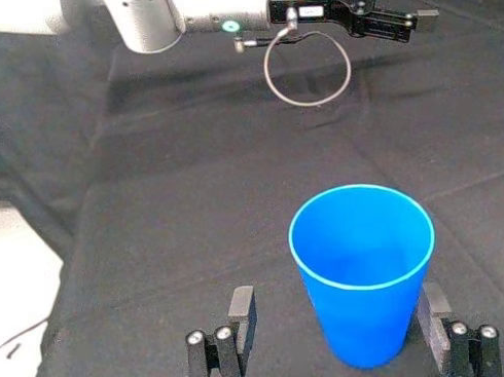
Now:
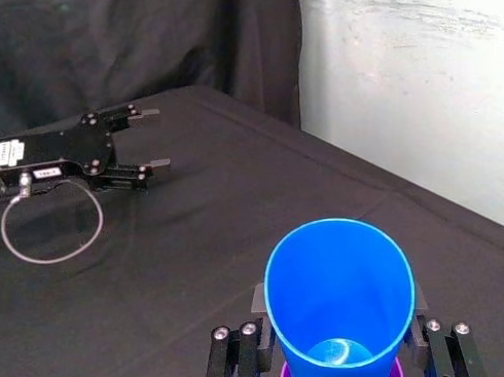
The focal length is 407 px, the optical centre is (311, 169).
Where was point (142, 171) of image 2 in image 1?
[409, 18]
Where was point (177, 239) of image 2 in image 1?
[416, 113]
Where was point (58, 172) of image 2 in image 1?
[320, 12]
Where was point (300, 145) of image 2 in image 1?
out of view
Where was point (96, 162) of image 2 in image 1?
[362, 3]
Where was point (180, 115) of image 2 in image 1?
[398, 8]
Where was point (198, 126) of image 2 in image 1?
hidden
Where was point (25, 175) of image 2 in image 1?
[291, 10]
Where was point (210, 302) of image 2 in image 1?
[465, 173]
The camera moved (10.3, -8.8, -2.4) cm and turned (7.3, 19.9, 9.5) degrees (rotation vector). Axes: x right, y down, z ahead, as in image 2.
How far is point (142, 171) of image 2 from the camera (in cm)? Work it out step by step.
Same point in image 1: (409, 18)
Lens distortion: small
Without the rotation = (409, 18) rotated by (-7.3, -19.9, -9.5) degrees = (244, 74)
Parallax in x = 244 - 142 = 102 px
Pixels from centre = 244 - 311 = -67 px
Depth = (focal length * move right - pixels from centre * move ahead) / parallax = (407 * 10.3 - (-67) * (-2.4)) / 102 = (4192.1 - 160.8) / 102 = 4031.3 / 102 = 39.5 cm
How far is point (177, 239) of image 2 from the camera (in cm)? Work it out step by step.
Same point in image 1: (416, 113)
Lens distortion: small
Without the rotation = (416, 113) rotated by (-7.3, -19.9, -9.5) degrees = (266, 162)
Parallax in x = 266 - 177 = 89 px
Pixels from centre = 266 - 311 = -45 px
Depth = (focal length * move right - pixels from centre * move ahead) / parallax = (407 * 10.3 - (-45) * (-2.4)) / 89 = (4192.1 - 108) / 89 = 4084.1 / 89 = 45.9 cm
